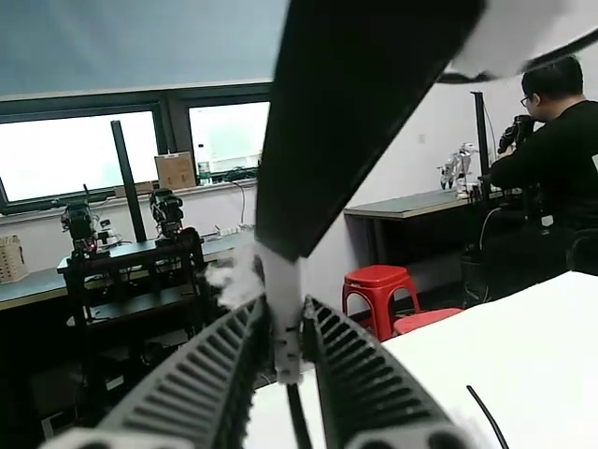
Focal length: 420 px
### From this vantage point, how far off is point (48, 282) in feet? Roughly is fine.
4 feet.

### How far away from the viewer does point (152, 173) sit in feet? Roughly is fine.
6 feet.

### Between point (554, 307) and point (155, 28), how much farther out is the latter in feet? Roughly is fine.
3 feet.

